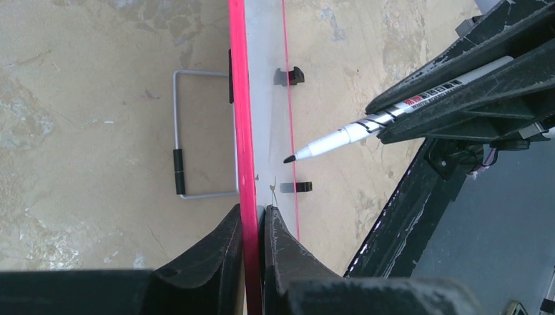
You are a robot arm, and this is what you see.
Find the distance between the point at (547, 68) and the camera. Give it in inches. 4.9 in
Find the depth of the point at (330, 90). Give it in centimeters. 47.0 cm
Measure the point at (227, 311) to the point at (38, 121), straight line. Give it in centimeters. 33.3 cm
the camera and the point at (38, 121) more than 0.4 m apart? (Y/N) N
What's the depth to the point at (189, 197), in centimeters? 36.2 cm
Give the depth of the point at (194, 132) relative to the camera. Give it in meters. 0.372 m
